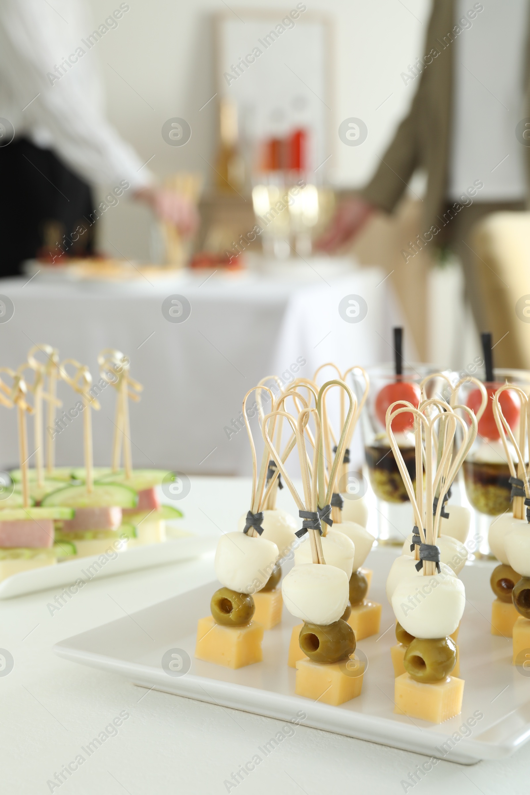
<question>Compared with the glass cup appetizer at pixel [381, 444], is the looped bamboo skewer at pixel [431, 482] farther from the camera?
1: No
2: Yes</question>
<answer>1</answer>
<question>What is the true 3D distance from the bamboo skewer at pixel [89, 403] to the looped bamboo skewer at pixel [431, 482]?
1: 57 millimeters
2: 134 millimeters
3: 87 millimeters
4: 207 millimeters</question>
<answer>4</answer>
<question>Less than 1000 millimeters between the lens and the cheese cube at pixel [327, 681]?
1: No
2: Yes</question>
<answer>2</answer>
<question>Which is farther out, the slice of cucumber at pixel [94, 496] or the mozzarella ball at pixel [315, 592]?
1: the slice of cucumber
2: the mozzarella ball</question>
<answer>1</answer>
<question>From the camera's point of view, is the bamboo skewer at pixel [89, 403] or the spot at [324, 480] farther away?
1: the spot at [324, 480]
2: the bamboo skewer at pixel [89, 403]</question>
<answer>2</answer>
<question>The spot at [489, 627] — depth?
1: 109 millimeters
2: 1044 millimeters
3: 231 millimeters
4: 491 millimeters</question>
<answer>4</answer>
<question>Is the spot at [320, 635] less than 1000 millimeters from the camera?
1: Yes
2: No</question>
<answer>1</answer>
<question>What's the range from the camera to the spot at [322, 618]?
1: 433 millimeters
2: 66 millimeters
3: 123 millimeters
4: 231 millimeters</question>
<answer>1</answer>
